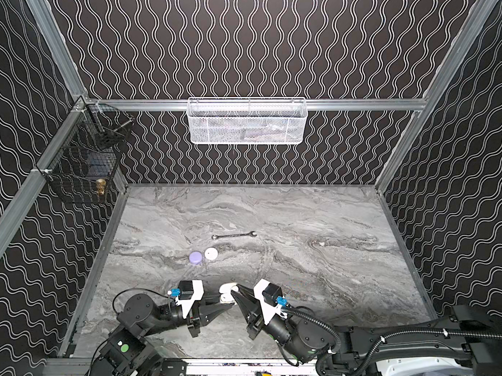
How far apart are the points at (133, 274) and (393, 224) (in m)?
1.072
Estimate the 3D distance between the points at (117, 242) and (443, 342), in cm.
100.6
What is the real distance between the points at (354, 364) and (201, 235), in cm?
69.7
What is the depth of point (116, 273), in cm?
96.4
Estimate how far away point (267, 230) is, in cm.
107.8
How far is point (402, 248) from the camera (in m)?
1.086
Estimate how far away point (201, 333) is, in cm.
83.7
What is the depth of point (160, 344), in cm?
82.0
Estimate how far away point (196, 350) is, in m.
0.808
